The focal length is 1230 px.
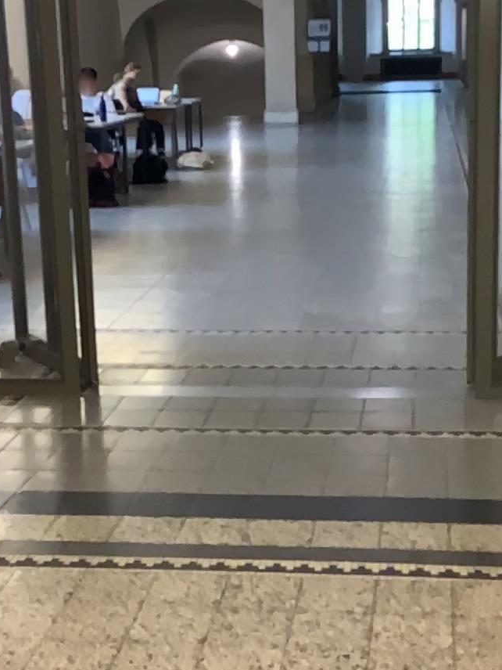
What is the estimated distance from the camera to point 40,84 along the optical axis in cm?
500

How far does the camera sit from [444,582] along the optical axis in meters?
3.31

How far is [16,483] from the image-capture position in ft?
13.6

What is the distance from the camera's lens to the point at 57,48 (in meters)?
4.95

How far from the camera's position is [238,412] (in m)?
4.75

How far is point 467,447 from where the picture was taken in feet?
14.3

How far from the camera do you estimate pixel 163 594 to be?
330 cm

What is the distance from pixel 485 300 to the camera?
16.1 ft
